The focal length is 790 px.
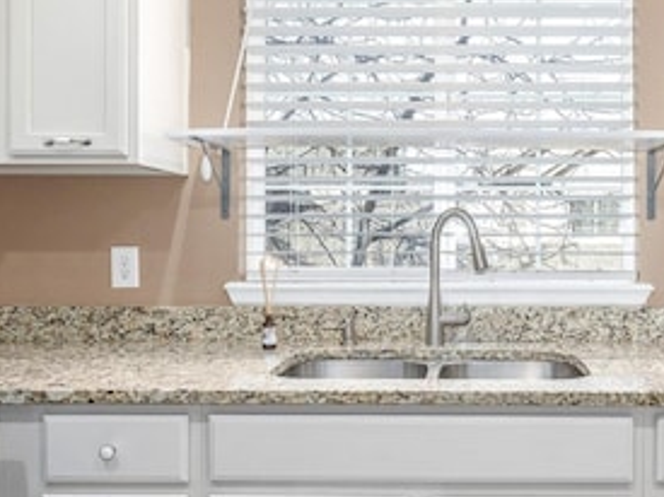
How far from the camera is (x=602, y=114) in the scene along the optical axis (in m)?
2.21

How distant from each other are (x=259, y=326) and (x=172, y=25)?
2.87 feet

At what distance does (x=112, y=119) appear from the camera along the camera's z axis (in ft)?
6.73

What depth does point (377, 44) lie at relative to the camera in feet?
7.54

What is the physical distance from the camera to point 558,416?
1.58 metres

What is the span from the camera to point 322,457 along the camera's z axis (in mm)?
1657

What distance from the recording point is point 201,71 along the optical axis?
2389 millimetres

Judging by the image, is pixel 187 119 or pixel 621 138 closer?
pixel 621 138

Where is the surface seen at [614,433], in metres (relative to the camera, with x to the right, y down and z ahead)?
(0.58, 0.38, 1.56)

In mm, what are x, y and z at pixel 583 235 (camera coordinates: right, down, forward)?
(739, -39, 2236)

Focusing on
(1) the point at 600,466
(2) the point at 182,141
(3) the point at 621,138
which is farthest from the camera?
(2) the point at 182,141

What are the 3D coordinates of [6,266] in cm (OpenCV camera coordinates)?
(-92, 5, 247)

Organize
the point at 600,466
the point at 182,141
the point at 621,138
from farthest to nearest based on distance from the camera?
the point at 182,141 → the point at 621,138 → the point at 600,466

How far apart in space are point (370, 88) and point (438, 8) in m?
0.30

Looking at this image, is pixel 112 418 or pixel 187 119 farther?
pixel 187 119

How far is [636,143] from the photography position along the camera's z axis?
2.08 m

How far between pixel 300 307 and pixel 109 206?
25.0 inches

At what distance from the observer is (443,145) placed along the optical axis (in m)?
2.28

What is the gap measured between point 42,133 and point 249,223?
599 millimetres

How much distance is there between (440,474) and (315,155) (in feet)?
3.54

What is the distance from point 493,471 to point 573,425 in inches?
7.5

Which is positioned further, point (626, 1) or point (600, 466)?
point (626, 1)

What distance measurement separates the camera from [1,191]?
2.46 m
